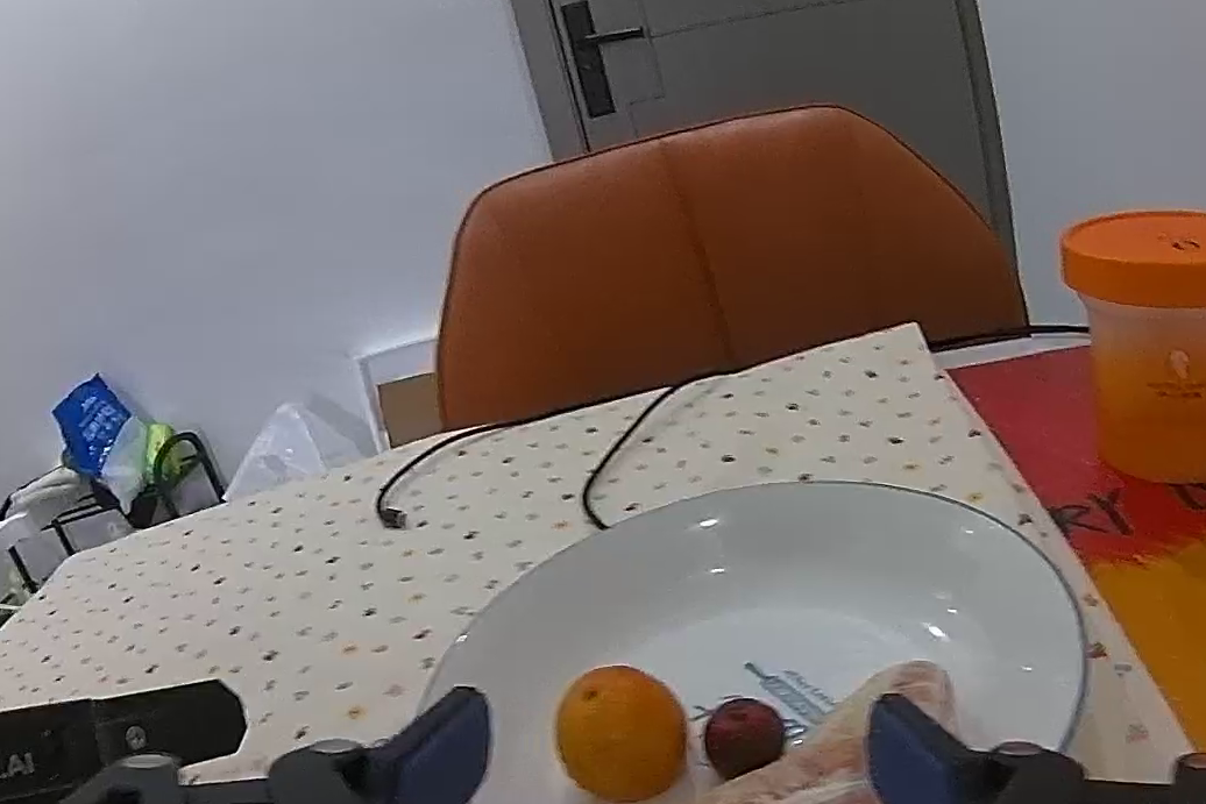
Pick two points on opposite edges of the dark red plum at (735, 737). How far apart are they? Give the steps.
Real size ≈ 2.4 cm
Opposite edges: (704, 749), (784, 719)
Apparent size = √((784 - 704)² + (749 - 719)²) = 85 px
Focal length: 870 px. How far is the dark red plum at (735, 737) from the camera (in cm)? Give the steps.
Distance = focal length × real size / apparent size = 870 × 2.4 / 85 = 24.6 cm
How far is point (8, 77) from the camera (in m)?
1.385
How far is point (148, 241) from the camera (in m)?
1.593
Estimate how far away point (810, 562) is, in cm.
31.8
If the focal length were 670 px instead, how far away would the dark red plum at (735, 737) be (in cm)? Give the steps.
Distance = focal length × real size / apparent size = 670 × 2.4 / 85 = 18.9 cm
